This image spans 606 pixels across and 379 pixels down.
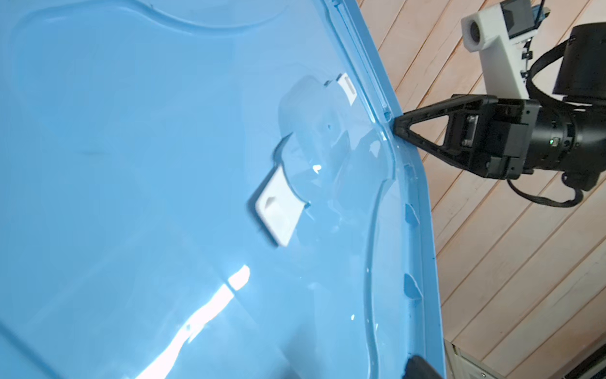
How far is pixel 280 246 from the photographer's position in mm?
112

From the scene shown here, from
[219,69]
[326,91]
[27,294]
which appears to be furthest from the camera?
[326,91]

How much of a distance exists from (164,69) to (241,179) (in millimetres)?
37

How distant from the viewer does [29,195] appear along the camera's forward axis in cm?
5.7

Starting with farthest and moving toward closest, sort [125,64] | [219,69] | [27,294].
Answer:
1. [219,69]
2. [125,64]
3. [27,294]

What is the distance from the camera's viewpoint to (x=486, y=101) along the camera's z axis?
30.9cm

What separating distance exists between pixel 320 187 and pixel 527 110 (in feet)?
0.776

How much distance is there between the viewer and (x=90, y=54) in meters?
0.072

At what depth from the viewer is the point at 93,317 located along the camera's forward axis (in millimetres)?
63

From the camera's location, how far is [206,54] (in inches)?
4.08

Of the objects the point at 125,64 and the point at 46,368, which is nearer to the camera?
the point at 46,368

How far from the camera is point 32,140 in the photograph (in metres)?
0.060

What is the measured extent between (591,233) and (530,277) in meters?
0.134

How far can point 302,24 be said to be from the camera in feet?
0.591

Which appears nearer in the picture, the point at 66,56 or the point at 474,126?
the point at 66,56

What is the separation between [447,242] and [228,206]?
715 mm

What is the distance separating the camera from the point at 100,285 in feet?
0.211

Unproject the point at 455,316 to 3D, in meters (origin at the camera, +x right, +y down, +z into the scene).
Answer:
(0.344, 0.270, 0.767)

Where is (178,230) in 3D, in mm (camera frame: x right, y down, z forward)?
(-31, 10, 78)

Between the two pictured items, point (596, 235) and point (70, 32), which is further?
point (596, 235)

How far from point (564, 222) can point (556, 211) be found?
2.7cm

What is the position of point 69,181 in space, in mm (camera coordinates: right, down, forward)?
(-47, -1, 63)
